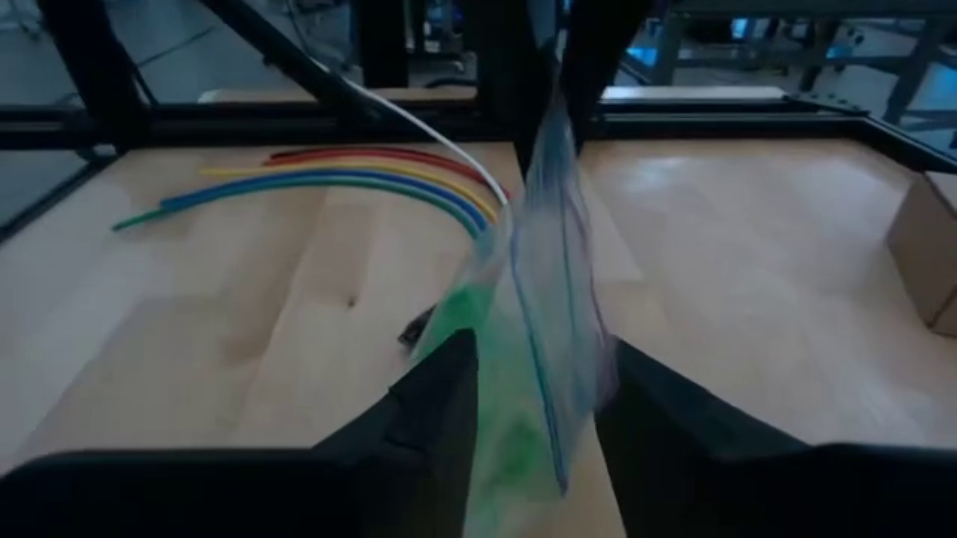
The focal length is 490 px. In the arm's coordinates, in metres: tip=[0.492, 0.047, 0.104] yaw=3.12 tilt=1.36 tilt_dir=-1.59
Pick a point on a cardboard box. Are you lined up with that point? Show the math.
Cardboard box: pixel (921, 238)
Going straight down, the gripper lands: below the image
Error right in the image ≈ 0.253 m
Error up in the image ≈ 0.173 m
Image right, in the arm's axes = (cos(yaw), sin(yaw)) = (cos(3.12), sin(3.12)) = (-1.000, 0.022)
Image up, in the arm's axes = (-sin(yaw), cos(yaw)) = (-0.022, -1.000)
Move = error right · image right + error up · image up = 0.253 · (-1.000, 0.022) + 0.173 · (-0.022, -1.000) = (-0.257, -0.167) m
Target = tip + move = (0.492, 0.047) + (-0.257, -0.167) = (0.235, -0.120) m
Length of the move = √((-0.257)² + (-0.167)²) = 0.306 m
Lined up (within 0.02 m)? 0.306 ≥ 0.02, so no
